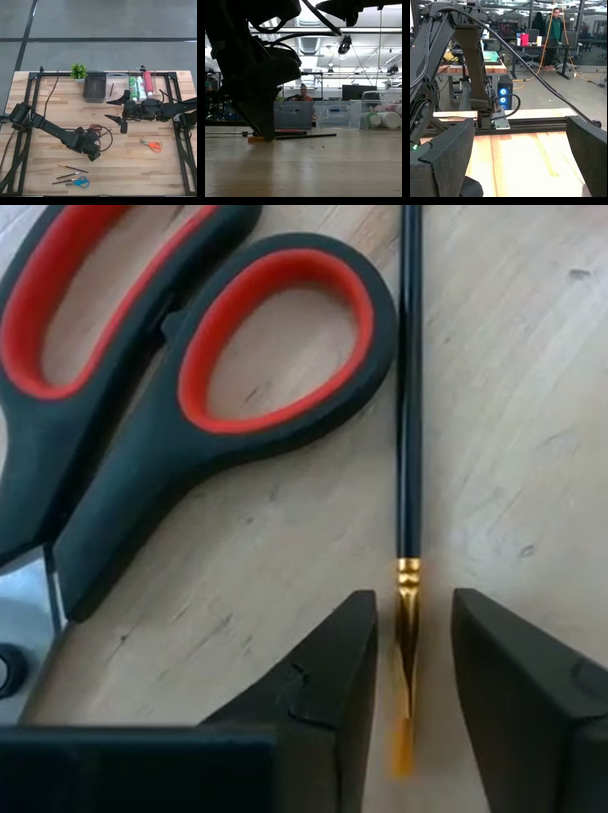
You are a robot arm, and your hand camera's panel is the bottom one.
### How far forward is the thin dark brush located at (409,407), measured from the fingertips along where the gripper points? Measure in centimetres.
1.3 cm.

